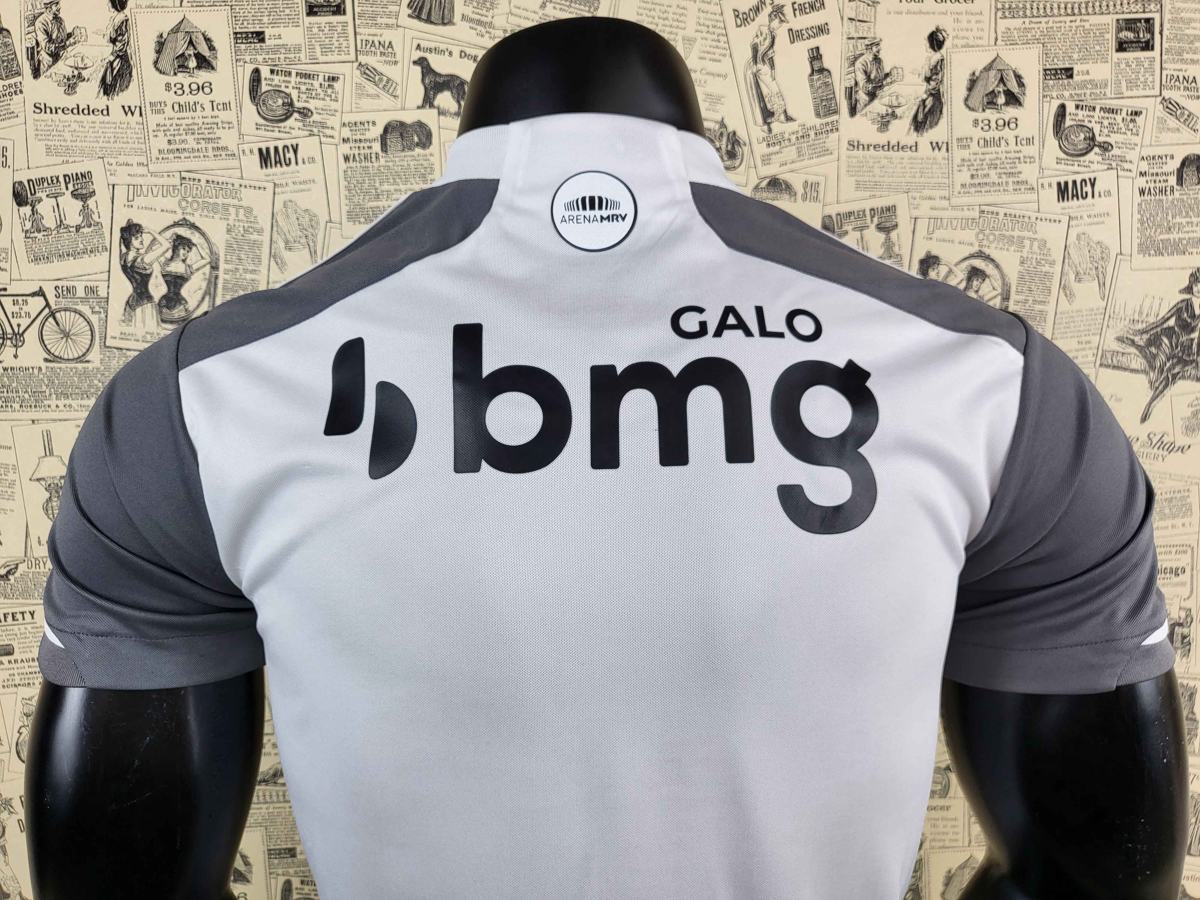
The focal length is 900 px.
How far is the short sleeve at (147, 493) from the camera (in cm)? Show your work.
Edge pixels: (131, 359), (219, 681)
Actual span ≈ 18.7 cm
Span in pixels = √((219 − 131)² + (681 − 359)²) = 334 px
Depth = focal length × actual span ÷ span in pixels = 900 × 18.7 ÷ 334 = 50.4 cm
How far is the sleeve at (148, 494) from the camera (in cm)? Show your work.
Edge pixels: (142, 351), (230, 678)
Actual span ≈ 19.0 cm
Span in pixels = √((230 − 142)² + (678 − 351)²) = 339 px
Depth = focal length × actual span ÷ span in pixels = 900 × 19.0 ÷ 339 = 50.4 cm
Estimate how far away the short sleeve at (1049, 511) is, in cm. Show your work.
Edge pixels: (1040, 336), (978, 687)
Actual span ≈ 19.7 cm
Span in pixels = √((1040 − 978)² + (687 − 336)²) = 356 px
Depth = focal length × actual span ÷ span in pixels = 900 × 19.7 ÷ 356 = 49.8 cm
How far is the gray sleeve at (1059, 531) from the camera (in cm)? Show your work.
Edge pixels: (1035, 331), (974, 686)
Actual span ≈ 19.9 cm
Span in pixels = √((1035 − 974)² + (686 − 331)²) = 360 px
Depth = focal length × actual span ÷ span in pixels = 900 × 19.9 ÷ 360 = 49.8 cm
